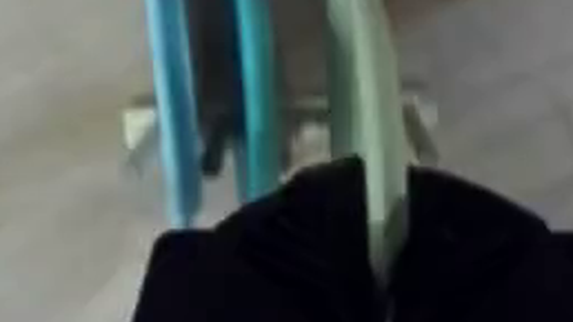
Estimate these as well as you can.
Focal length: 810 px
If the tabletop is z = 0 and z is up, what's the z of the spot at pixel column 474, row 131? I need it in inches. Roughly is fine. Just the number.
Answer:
0
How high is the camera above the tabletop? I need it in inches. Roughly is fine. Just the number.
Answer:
13
